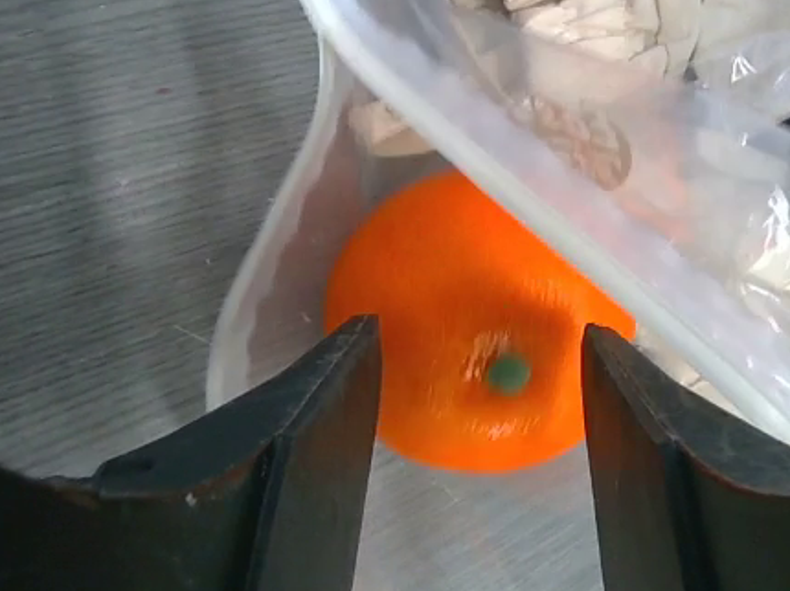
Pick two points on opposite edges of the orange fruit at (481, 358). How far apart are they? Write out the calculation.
True size ≈ 7.0 cm
Edge pixels: (347, 244), (579, 440)
Size in the image = √((579 − 347)² + (440 − 244)²) = 304 px
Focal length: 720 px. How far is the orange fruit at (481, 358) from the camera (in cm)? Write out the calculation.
Depth = focal length × true size / size in the image = 720 × 7.0 / 304 = 16.6 cm
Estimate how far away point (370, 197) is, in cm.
21.5
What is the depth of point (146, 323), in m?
0.19
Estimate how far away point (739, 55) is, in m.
0.22
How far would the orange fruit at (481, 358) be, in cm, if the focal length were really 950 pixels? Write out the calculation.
Depth = focal length × true size / size in the image = 950 × 7.0 / 304 = 21.9 cm
